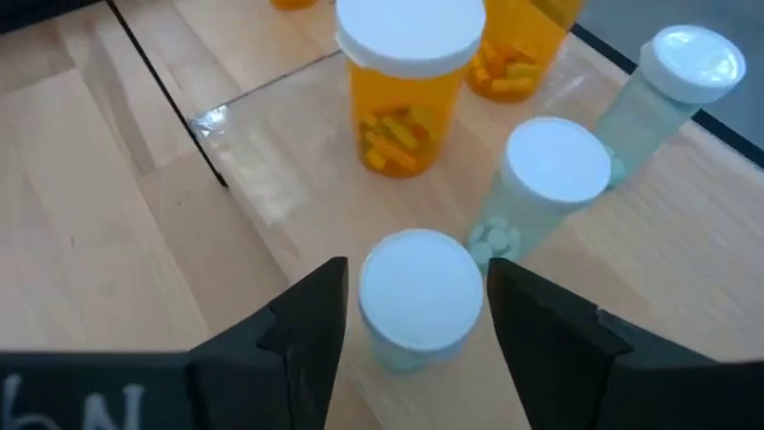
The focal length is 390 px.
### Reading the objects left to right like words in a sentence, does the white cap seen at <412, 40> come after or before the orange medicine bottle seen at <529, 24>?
before

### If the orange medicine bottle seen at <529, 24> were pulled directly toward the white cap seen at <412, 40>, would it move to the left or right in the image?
left

